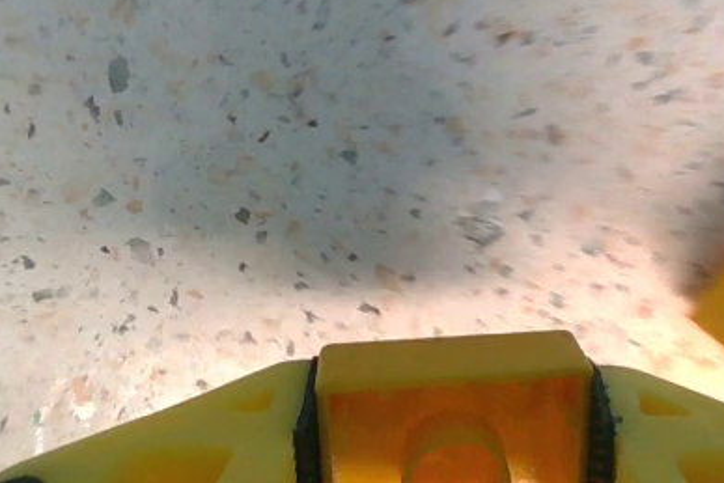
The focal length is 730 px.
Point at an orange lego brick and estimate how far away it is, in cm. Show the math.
Position in the image: (452, 437)
Endpoints: (323, 459), (583, 459)
Span in the image = 583 − 323 = 260 px
True span ≈ 2.9 cm
Depth = focal length × true span ÷ span in the image = 730 × 2.9 ÷ 260 = 8.1 cm
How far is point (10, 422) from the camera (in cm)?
11.8
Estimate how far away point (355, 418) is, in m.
0.077
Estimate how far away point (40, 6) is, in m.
0.109
